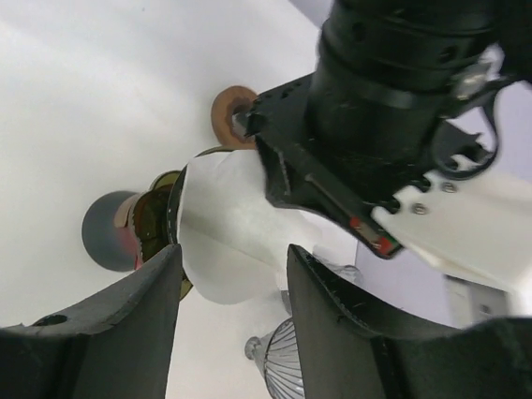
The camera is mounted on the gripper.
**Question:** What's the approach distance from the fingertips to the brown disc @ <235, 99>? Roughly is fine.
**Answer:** 14 in

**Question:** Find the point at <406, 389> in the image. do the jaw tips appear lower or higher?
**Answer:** higher

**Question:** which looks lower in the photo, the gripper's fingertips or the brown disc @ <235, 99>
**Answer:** the gripper's fingertips

